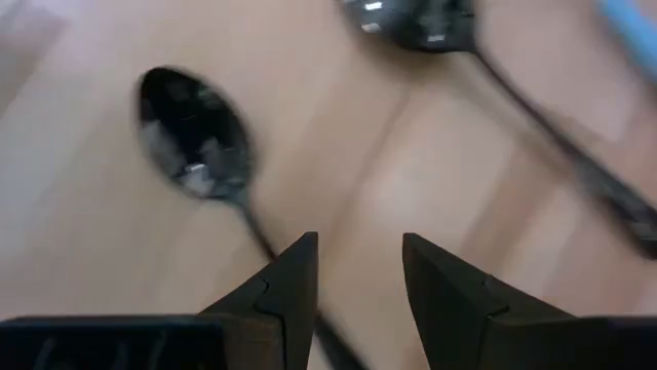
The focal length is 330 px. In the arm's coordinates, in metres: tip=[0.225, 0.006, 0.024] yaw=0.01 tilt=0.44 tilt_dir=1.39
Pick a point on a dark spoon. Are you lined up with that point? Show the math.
Dark spoon: at (195, 134)
Where the gripper would land: (348, 239)
Error right in the picture ≈ -0.062 m
Error up in the picture ≈ 0.042 m
Picture right, in the arm's axes = (cos(yaw), sin(yaw)) = (cos(0.01), sin(0.01)) = (1.000, 0.010)
Picture up, in the arm's axes = (-sin(yaw), cos(yaw)) = (-0.010, 1.000)
Move = error right × picture right + error up × picture up = -0.062 × (1.000, 0.010) + 0.042 × (-0.010, 1.000) = (-0.062, 0.041) m
New position = tip + move = (0.225, 0.006) + (-0.062, 0.041) = (0.163, 0.047) m
Length of the move = √((-0.062)² + 0.041²) = 0.074 m
Lined up (within 0.02 m)? 0.074 ≥ 0.02, so no
